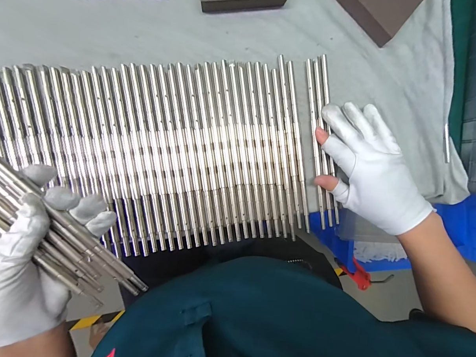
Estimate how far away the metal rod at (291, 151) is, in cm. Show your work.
Endpoints: (282, 55), (300, 228)
True size ≈ 21.8 cm
Size in pixels = √((300 − 282)² + (228 − 55)²) = 174 px
Focal length ≈ 230 px
Distance = focal length × true size ÷ size in pixels = 230 × 21.8 ÷ 174 = 28.8 cm
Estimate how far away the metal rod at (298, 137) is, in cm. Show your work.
Endpoints: (288, 60), (307, 231)
True size ≈ 21.7 cm
Size in pixels = √((307 − 288)² + (231 − 60)²) = 172 px
Distance = focal length × true size ÷ size in pixels = 230 × 21.7 ÷ 172 = 29.0 cm
